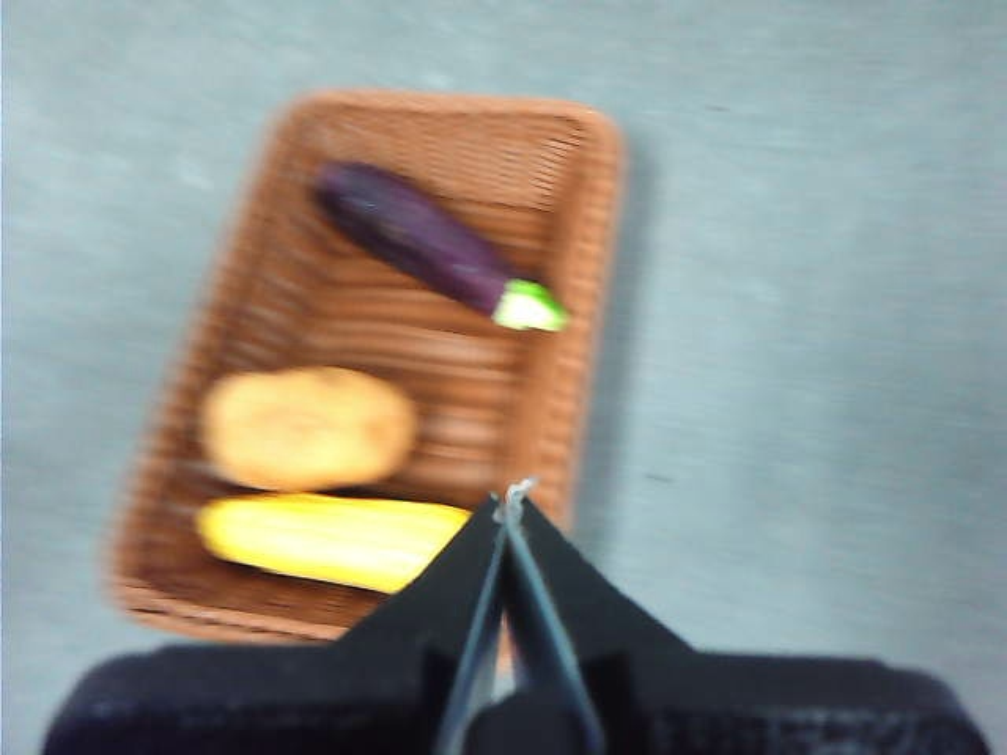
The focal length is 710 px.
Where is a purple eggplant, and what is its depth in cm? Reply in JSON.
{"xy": [417, 236], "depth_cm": 37.1}
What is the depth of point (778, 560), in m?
0.34
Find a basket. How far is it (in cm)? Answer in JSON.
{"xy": [269, 301], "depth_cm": 38.0}
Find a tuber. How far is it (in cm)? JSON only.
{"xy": [307, 427], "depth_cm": 31.4}
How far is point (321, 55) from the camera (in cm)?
49.5
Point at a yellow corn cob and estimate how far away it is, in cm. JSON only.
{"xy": [332, 540], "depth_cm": 31.3}
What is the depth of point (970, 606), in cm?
33.1
